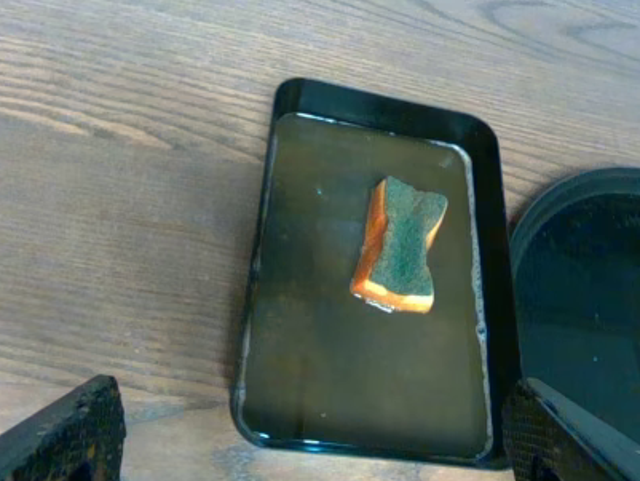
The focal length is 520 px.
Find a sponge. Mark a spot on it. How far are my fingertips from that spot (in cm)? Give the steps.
Where the fingertips would meet: pixel (309, 405), depth ≈ 9.5 cm
Sponge: pixel (391, 283), depth ≈ 35.5 cm
Forward = object depth - fingertip depth = 35.5 - 9.5 = 26.0 cm
Right of the fingertips ≈ 5.3 cm
Down from the fingertips ≈ 0.9 cm
Total distance = √(forward² + right² + down²) = √(26.0² + 5.3² + 0.9²) = 26.5 cm
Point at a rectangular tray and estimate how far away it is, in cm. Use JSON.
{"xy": [369, 382], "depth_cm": 34.9}
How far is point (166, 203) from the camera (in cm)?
37.7
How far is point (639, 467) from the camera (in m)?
0.062
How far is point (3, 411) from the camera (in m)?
0.297
